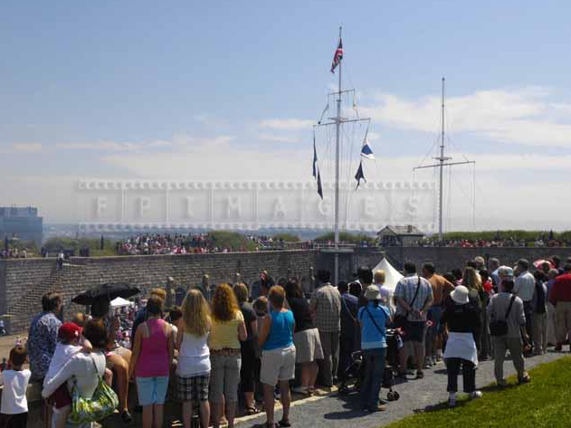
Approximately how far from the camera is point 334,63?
4163cm

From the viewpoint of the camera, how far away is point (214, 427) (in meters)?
7.09

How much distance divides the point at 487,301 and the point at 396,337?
2.58 meters

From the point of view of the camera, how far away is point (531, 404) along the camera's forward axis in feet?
25.9

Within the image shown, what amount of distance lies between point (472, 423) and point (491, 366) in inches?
148

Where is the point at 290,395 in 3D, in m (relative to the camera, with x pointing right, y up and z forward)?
(0.06, -2.31, 8.15)

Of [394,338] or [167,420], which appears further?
[394,338]

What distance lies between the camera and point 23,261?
31.4 meters

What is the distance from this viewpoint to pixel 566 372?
9646mm

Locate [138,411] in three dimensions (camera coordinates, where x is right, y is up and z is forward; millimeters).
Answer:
(-1648, -2217, 7133)

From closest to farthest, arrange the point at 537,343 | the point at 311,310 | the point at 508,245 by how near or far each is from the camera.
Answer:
the point at 311,310 < the point at 537,343 < the point at 508,245

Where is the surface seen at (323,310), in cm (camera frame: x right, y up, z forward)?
(54, -138, 917)

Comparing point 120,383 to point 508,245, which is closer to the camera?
point 120,383

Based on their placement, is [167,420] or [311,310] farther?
[311,310]

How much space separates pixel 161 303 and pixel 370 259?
1707 inches

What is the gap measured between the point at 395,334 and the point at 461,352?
1360 millimetres

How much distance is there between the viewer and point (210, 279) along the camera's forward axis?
1620 inches

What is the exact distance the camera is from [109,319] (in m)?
7.39

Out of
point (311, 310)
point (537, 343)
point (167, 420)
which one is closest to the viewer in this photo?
point (167, 420)

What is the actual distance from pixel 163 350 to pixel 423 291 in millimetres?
4539

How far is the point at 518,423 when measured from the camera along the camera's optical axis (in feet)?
23.5

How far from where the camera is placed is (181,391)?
6569 mm

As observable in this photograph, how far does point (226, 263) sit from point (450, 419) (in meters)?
35.5
